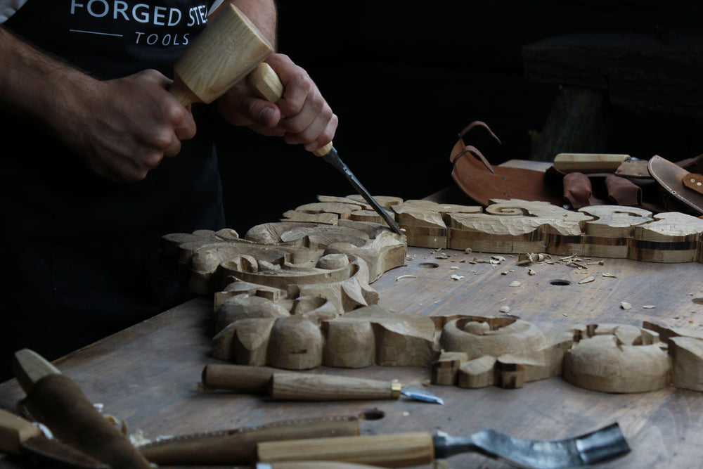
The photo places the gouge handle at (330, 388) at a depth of 104.0 centimetres.
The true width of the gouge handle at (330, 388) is 2.1 centimetres.
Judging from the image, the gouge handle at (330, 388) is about 11.5 centimetres long.
